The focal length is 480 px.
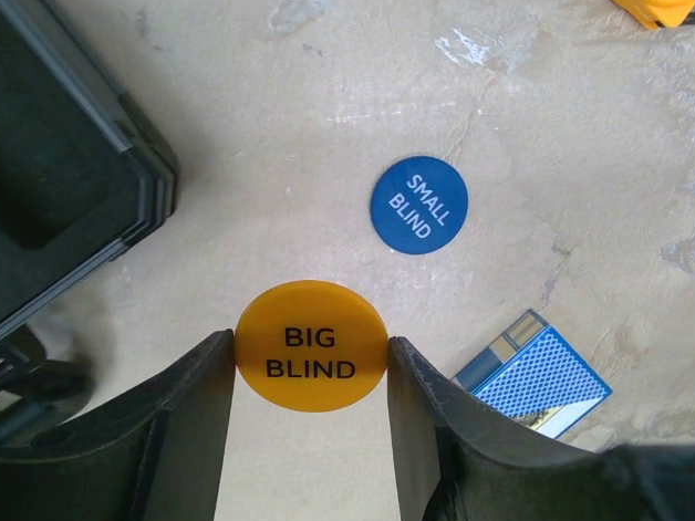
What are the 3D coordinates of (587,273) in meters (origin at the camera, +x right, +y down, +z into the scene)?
(0.132, 0.007, 0.267)

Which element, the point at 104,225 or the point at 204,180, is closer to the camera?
the point at 104,225

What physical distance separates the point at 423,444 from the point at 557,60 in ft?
0.683

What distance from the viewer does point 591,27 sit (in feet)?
0.728

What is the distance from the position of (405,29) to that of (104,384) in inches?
9.08

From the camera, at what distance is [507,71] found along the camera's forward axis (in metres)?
0.223

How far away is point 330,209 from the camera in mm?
233

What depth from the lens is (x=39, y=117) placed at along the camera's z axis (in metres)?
0.171

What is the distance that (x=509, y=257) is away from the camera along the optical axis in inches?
10.08

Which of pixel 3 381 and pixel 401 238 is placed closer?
pixel 3 381

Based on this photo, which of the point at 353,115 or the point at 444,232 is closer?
the point at 353,115

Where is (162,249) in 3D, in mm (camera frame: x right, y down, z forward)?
(-90, -5, 228)

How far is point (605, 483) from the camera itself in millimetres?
35

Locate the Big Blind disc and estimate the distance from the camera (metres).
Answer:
(311, 344), 0.146 metres

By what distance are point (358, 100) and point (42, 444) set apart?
0.188 metres

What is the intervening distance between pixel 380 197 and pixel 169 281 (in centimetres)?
11.2

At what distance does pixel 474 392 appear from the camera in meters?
0.258

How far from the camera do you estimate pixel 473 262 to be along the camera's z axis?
0.254 meters
